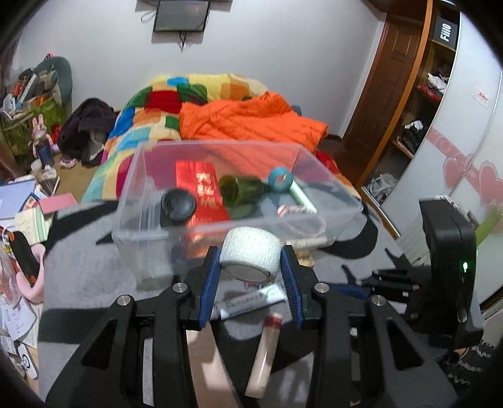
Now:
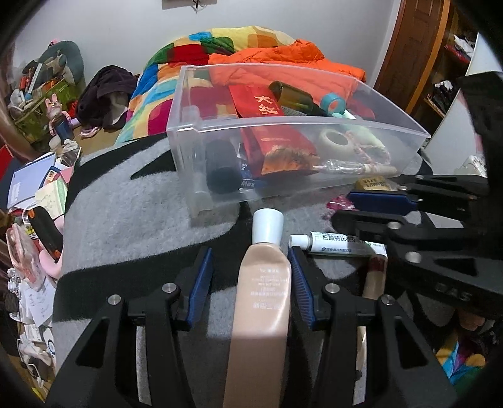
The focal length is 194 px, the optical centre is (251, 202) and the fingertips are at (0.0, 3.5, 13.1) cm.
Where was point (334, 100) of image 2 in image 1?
[281, 174]
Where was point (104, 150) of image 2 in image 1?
[77, 206]
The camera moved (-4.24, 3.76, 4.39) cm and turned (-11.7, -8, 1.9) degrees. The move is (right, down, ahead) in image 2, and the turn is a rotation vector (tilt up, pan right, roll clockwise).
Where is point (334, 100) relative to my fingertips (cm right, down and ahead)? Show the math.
Match in image 1: (281, 174)
Lens distortion: too large to triangulate
Estimated depth ≈ 24.0 cm
Right of the camera ≈ 12.2 cm
Down from the camera ≈ -15.3 cm
Offset = (right, down, depth) - fingertips = (12.2, -15.3, 24.0) - (0.0, 3.5, 13.1) = (12.2, -18.8, 10.9) cm
If I closed now, would that point be between the fingertips? no
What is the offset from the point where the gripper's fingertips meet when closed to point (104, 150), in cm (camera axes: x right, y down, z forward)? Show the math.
Match in image 1: (77, 206)
Lens distortion: too large to triangulate
Estimated depth ≈ 18.2 cm
Right of the camera ≈ -18.3 cm
Down from the camera ≈ -6.5 cm
Offset = (right, down, depth) - fingertips = (-18.3, -6.5, 18.2) - (0.0, 3.5, 13.1) = (-18.3, -10.0, 5.1) cm
If I closed now, would that point be between the fingertips? no
